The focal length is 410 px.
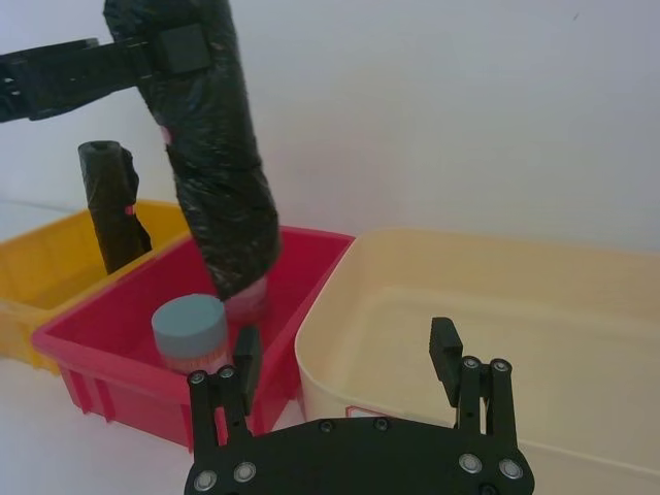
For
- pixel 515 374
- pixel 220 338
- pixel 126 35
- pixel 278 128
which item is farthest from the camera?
pixel 278 128

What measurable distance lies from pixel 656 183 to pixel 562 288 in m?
0.142

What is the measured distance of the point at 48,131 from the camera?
643mm

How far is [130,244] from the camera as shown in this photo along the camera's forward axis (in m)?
0.461

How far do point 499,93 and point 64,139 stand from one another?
0.636 metres

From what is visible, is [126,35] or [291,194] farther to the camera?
[291,194]

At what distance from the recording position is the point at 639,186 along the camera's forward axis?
1.340ft

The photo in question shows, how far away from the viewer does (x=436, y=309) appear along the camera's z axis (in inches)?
16.74

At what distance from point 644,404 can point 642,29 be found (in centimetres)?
32.0

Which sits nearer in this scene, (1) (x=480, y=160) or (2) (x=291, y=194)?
(1) (x=480, y=160)

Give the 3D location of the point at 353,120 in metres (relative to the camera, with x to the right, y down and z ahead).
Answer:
(0.031, -0.150, 0.475)

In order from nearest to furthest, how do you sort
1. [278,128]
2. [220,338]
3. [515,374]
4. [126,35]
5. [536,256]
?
[126,35]
[220,338]
[515,374]
[536,256]
[278,128]

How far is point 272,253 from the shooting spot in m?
0.241

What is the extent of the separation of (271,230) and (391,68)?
29.0 cm

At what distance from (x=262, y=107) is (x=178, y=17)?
0.338m

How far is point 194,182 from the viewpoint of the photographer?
210 mm

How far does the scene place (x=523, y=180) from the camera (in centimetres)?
44.3

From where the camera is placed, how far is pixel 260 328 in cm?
40.5

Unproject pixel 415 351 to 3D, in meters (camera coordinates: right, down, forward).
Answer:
(0.081, 0.095, 0.373)

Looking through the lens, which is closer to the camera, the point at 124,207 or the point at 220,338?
the point at 220,338

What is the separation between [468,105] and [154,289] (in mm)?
370

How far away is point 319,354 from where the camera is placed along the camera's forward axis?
0.321m

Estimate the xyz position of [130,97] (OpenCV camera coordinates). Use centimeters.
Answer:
(-27.4, -21.0, 56.3)
